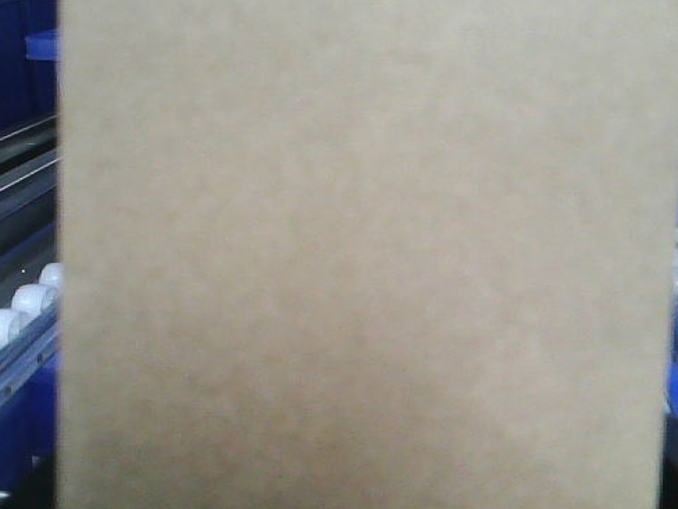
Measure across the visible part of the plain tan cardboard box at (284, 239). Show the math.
Physical size ≈ 6.1 cm
Opposite edges: (63, 238), (671, 241)
Apparent size = √((671 - 63)² + (241 - 238)²) = 608 px
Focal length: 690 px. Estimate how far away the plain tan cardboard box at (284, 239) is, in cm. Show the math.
Depth = focal length · physical size / apparent size = 690 · 6.1 / 608 = 6.9 cm
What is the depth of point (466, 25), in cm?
6.6
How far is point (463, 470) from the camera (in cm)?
7.0
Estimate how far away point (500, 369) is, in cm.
7.0
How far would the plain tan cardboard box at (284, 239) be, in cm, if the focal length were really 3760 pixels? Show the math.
Depth = focal length · physical size / apparent size = 3760 · 6.1 / 608 = 37.7 cm
